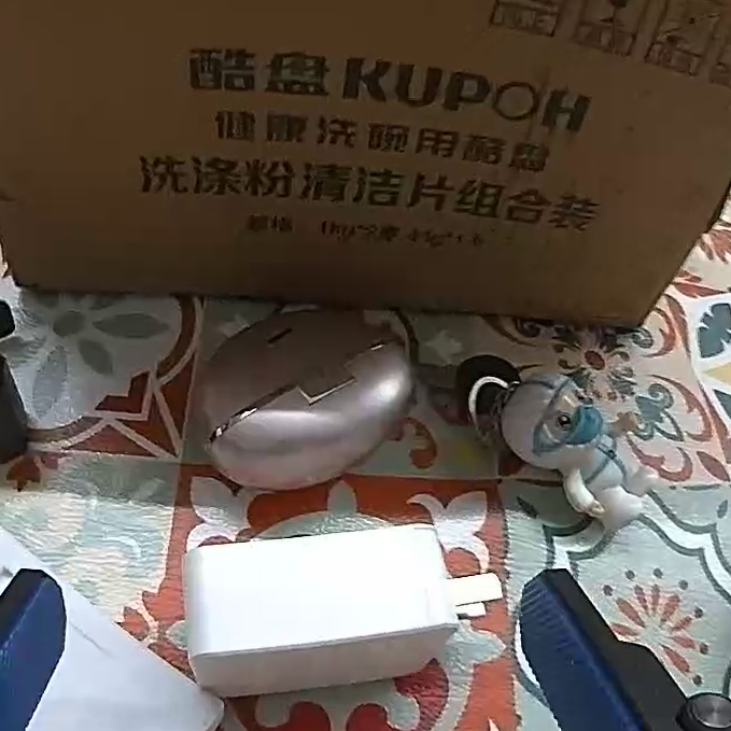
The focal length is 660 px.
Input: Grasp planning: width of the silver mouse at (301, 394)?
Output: around 5.9cm
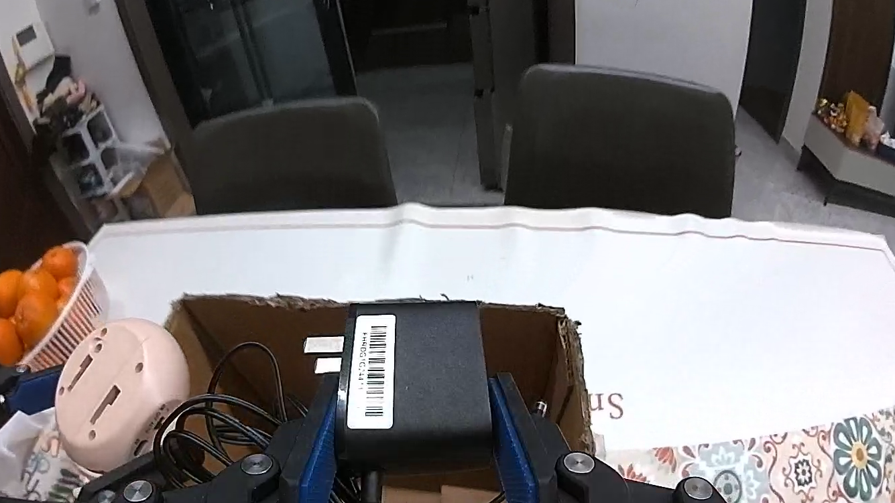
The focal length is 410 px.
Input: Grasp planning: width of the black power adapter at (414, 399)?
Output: around 3.9cm
